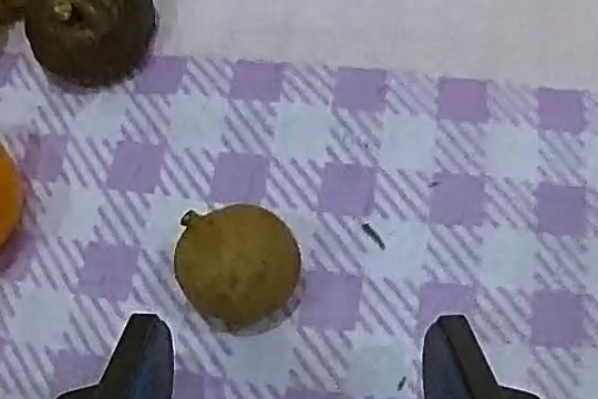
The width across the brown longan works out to 2.6 centimeters.
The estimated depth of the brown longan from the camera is 13.1 centimeters.
